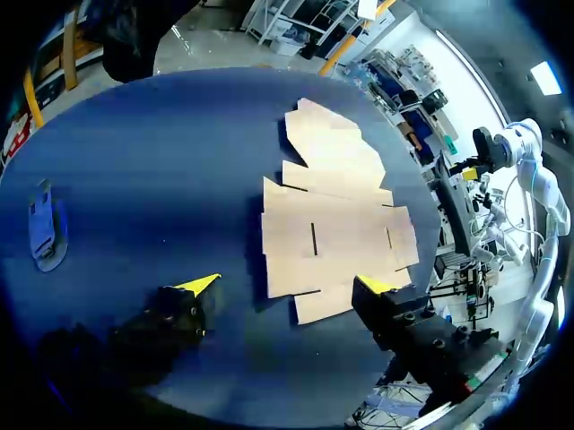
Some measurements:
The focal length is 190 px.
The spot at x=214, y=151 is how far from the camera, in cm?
22.1

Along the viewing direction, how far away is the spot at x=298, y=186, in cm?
26.1

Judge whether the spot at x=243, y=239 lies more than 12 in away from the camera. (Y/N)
N.

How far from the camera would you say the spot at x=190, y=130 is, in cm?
21.3

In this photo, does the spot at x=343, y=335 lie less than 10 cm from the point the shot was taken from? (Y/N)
N.

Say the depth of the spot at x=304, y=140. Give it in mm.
305

